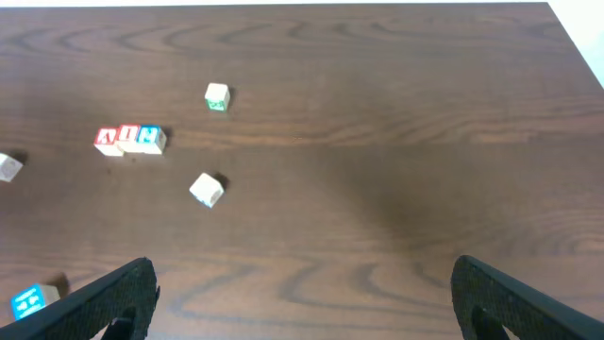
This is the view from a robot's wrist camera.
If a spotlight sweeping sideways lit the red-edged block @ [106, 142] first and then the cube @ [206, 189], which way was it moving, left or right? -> right
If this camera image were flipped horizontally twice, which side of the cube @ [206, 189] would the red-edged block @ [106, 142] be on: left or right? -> left
